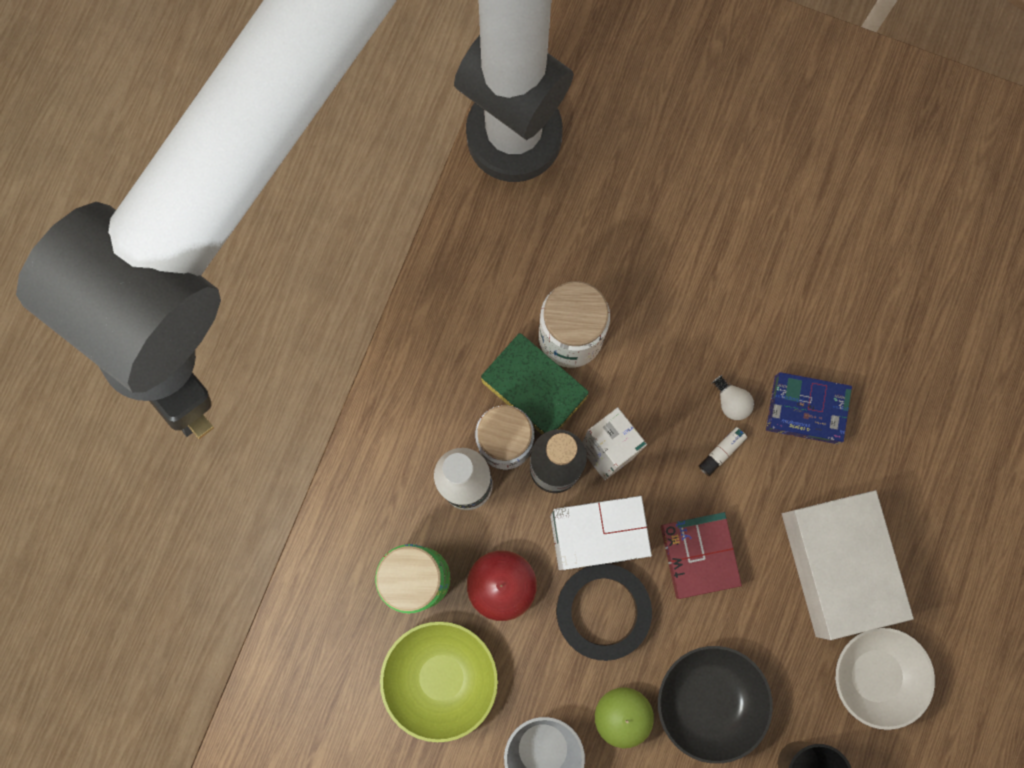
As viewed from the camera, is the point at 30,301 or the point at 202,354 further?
the point at 202,354

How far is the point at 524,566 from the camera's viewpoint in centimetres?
135.7

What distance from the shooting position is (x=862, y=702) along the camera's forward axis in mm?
1380

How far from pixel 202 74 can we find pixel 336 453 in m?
1.12

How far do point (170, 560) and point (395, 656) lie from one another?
889 mm

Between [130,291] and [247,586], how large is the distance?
4.661 ft

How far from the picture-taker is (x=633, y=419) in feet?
4.73

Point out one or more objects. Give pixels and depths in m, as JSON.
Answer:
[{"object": "jar", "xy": [573, 324], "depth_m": 1.317}, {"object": "bowl", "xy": [885, 678], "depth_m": 1.388}]

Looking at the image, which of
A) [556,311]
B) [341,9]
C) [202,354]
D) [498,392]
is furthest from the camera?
[202,354]

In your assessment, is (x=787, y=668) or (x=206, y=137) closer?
(x=206, y=137)

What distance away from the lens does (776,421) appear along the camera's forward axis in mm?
1409

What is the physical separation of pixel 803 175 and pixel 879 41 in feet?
0.67

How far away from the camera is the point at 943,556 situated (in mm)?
1413

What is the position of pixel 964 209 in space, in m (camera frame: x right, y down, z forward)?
(0.556, -0.214, 1.478)

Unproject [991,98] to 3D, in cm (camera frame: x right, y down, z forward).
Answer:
(59.8, -35.6, 150.0)

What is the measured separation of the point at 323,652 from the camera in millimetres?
1400

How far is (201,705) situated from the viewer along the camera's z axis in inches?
82.07

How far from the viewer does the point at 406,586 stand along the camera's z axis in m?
1.26
